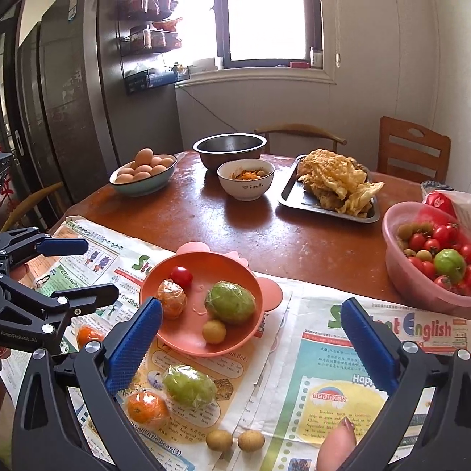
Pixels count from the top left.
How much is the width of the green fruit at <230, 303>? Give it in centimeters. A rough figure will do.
My estimate is 5 cm.

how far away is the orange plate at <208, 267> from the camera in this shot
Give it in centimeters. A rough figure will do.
About 29 cm from the camera.

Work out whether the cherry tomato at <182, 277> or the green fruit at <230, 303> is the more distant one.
The cherry tomato lies farther out.

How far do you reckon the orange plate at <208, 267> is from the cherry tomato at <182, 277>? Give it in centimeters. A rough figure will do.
Just about 4 cm.

